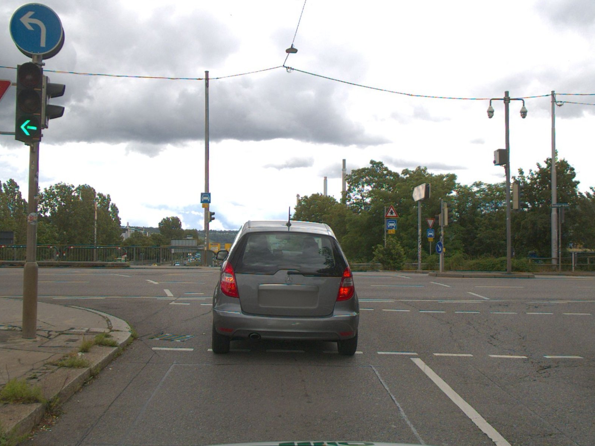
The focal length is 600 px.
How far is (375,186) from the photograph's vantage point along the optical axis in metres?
64.0

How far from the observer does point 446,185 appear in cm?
4917

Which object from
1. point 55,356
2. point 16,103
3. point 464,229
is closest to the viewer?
point 55,356

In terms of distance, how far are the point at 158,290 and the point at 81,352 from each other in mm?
7512

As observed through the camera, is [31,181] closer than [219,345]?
No

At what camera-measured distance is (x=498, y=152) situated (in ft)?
70.0

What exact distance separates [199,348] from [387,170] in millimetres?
61288

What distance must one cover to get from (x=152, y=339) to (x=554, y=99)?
38.8m

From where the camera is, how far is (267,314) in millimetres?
6514

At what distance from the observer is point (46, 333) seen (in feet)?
25.0

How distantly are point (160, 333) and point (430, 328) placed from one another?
4.17 m

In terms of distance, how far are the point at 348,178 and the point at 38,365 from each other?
209ft

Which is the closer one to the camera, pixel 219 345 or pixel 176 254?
pixel 219 345

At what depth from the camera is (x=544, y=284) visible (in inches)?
696

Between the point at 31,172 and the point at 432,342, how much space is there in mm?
5653

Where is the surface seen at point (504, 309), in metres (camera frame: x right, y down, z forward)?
(4.11, 1.65, 11.95)

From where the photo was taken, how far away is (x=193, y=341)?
791 centimetres

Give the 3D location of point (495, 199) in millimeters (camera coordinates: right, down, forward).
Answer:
(16654, -1916, 50438)

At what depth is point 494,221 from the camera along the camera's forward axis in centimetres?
4256

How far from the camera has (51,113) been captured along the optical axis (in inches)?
293

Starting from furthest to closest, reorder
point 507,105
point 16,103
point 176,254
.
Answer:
point 176,254 → point 507,105 → point 16,103

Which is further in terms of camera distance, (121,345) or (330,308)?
(121,345)

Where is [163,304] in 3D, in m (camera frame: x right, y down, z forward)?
(-2.50, 1.46, 11.26)
